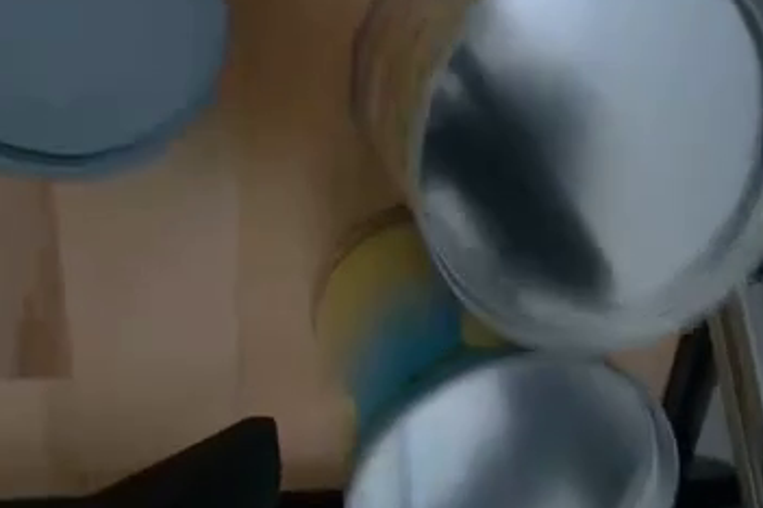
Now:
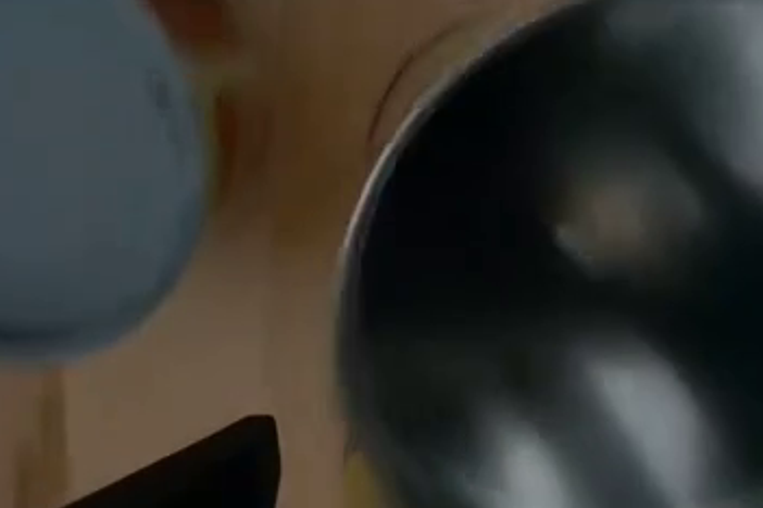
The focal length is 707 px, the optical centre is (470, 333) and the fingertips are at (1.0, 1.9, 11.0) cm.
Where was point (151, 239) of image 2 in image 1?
[180, 74]
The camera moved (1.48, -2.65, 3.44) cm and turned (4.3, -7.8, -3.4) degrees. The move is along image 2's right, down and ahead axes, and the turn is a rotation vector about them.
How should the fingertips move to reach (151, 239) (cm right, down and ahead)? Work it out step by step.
In image 1: (180, 74)
Lens distortion: small
With the camera's turn undone = (180, 74) rotated by (-4.3, 7.8, 3.4) degrees = (306, 130)
Disparity in x = 306 - 151 = 155 px
Pixels from centre = 306 - 470 = -164 px
Depth = (focal length * move right - pixels from centre * move ahead) / disparity = (707 * 1.48 - (-164) * 3.44) / 155 = (1046.36 - (-564.16)) / 155 = 1610.52 / 155 = 10.4 cm
Right of the camera = (x - centre x) * depth / focal length = (151 - 470) * 10.4 / 707 = -4.7 cm
Down from the camera = (y - centre y) * depth / focal length = (239 - 333) * 10.4 / 707 = -1.4 cm
Offset = (right, down, depth) - fingertips = (-4.7, -1.4, 10.4) - (1.0, 1.9, 11.0) = (-5.7, -3.3, -0.6) cm
If I closed now, would that point be between the fingertips? no
